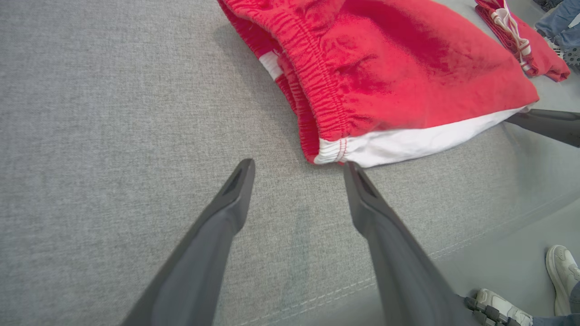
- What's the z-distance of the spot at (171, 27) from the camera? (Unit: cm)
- 15.4 cm
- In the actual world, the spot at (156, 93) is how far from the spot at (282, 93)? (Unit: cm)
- 8.3 cm
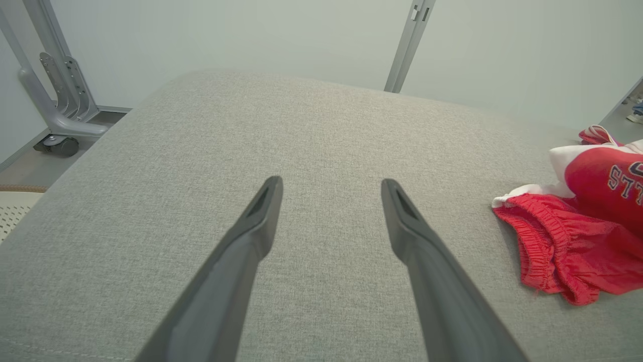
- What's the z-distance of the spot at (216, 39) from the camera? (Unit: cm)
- 66.3 cm
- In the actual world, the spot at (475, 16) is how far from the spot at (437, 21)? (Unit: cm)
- 10.5 cm
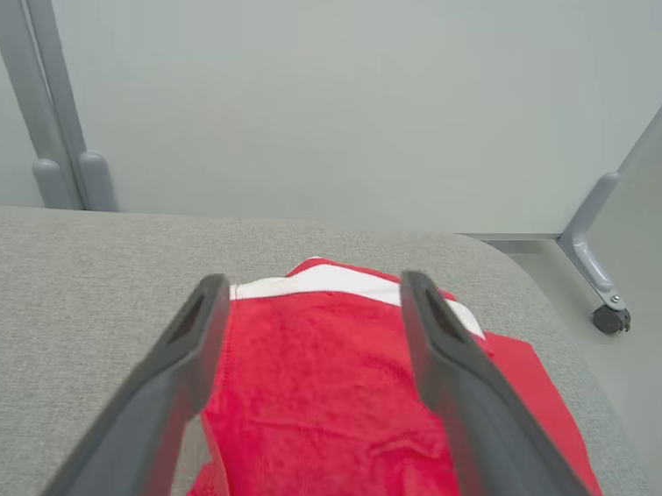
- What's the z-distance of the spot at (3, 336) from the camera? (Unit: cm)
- 23.3 cm
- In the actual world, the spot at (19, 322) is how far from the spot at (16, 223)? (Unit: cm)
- 9.7 cm
